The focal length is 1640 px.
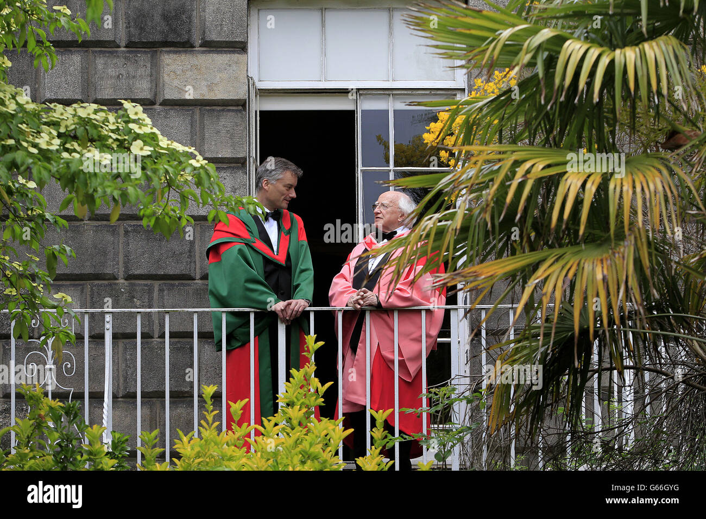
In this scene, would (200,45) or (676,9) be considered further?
(200,45)

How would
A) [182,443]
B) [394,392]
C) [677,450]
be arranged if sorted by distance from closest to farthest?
[182,443], [677,450], [394,392]

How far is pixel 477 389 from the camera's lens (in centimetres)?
885

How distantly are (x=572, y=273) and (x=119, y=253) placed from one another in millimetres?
8254

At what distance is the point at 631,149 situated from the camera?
367 inches

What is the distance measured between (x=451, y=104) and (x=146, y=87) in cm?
641

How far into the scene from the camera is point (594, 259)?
600 centimetres

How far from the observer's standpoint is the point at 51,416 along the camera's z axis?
6.69 meters

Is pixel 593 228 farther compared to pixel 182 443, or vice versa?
pixel 593 228

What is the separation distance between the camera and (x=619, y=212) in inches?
285

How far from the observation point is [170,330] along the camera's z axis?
13430mm

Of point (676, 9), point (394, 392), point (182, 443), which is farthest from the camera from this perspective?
point (394, 392)

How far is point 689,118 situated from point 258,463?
11.3ft

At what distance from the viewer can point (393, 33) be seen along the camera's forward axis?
1445cm

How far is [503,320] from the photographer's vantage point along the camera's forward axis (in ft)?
41.2

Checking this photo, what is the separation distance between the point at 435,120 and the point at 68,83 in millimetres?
3164

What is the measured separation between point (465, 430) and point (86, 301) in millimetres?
6363

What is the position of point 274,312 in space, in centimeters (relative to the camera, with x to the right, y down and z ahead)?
(-52, 35, 1087)

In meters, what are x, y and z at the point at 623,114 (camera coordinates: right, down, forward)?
(1.24, -0.66, 7.49)

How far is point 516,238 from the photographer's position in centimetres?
733

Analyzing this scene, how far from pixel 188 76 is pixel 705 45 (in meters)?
7.20

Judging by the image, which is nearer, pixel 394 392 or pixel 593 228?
pixel 593 228

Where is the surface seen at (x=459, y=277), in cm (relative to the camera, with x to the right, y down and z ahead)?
(41, 7, 632)
